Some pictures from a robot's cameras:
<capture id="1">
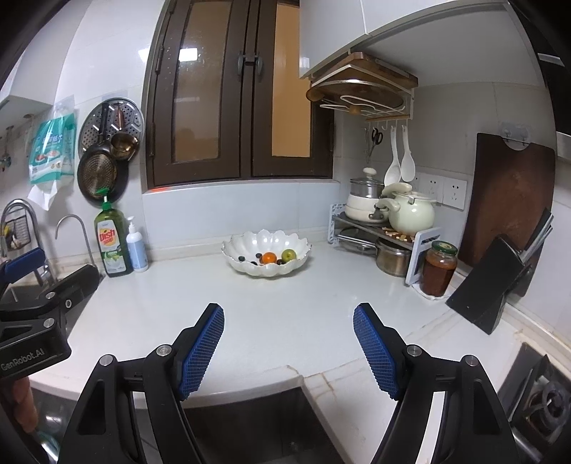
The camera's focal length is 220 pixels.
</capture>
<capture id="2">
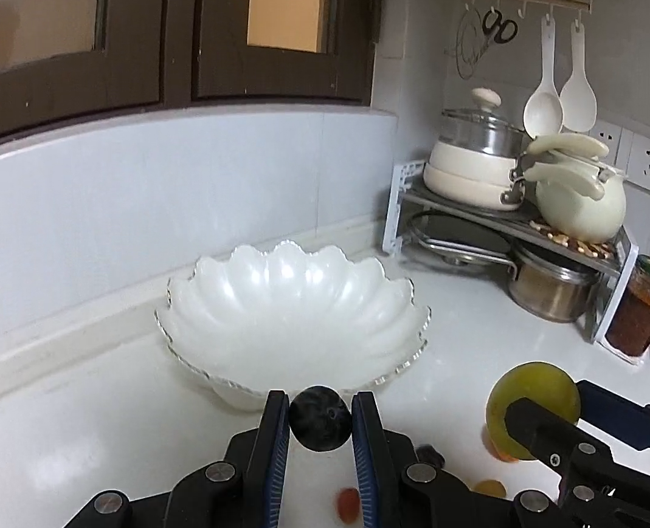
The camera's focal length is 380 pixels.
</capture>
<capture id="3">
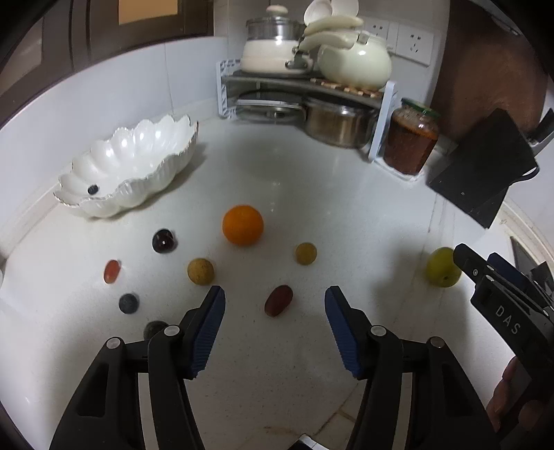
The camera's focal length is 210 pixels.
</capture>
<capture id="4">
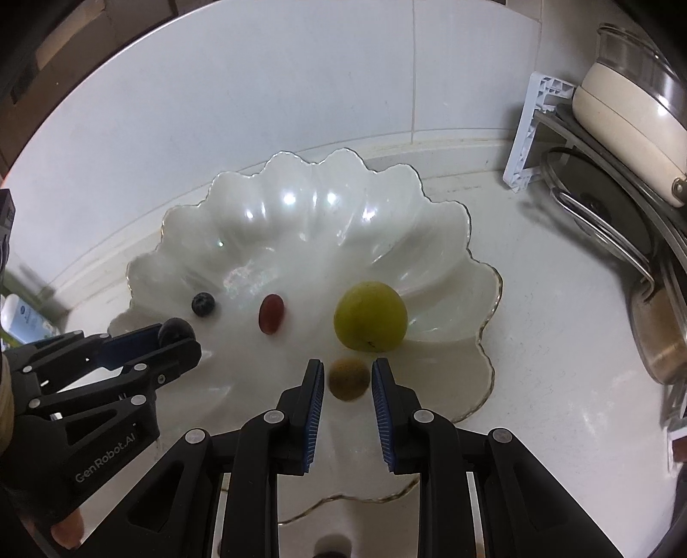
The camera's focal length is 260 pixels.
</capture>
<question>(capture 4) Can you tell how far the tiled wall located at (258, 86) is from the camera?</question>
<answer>Depth: 17.0 centimeters.</answer>
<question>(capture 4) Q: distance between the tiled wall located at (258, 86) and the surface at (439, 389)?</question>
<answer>I get 27.3 centimeters.</answer>
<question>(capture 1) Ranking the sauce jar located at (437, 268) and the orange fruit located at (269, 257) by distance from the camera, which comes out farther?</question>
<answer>The orange fruit sits farther back.</answer>
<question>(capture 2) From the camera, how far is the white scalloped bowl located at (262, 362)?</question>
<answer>The camera is 38.3 centimeters from the white scalloped bowl located at (262, 362).</answer>
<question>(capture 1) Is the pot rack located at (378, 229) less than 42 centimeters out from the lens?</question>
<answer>No.</answer>
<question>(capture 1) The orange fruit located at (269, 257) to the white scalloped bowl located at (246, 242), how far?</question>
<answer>Estimated: 14.4 centimeters.</answer>
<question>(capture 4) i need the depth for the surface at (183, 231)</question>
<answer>It's about 21.2 centimeters away.</answer>
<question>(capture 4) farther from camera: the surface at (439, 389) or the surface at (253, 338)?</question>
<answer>The surface at (253, 338) lies farther out.</answer>
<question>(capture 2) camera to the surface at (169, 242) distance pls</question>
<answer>Depth: 42.2 centimeters.</answer>
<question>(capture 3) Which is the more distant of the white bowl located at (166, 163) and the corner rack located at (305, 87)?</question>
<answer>The corner rack, by depth.</answer>
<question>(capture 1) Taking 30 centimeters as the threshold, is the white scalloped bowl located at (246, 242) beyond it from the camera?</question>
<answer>Yes.</answer>
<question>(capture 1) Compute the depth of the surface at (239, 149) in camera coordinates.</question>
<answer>75.9 centimeters, roughly.</answer>
